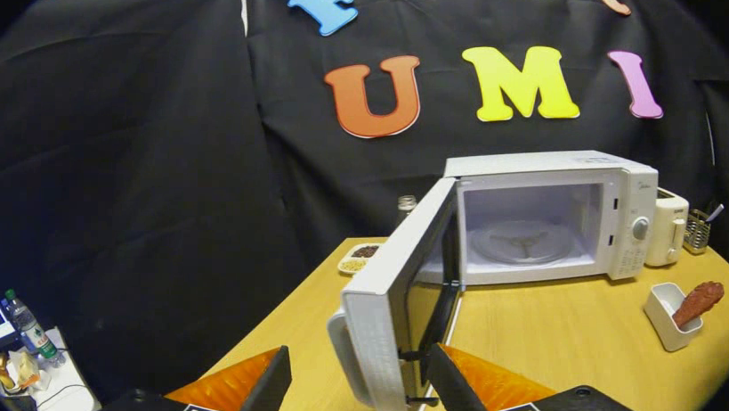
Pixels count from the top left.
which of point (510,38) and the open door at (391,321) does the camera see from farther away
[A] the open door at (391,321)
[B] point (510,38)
[B]
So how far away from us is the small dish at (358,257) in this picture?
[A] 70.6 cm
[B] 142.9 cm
[A]
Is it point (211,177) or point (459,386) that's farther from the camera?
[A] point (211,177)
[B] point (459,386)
[A]
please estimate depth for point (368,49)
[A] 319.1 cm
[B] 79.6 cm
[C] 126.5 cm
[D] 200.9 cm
[B]
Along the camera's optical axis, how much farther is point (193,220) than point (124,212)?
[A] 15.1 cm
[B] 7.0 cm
[A]
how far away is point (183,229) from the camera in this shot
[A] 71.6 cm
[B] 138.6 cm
[A]
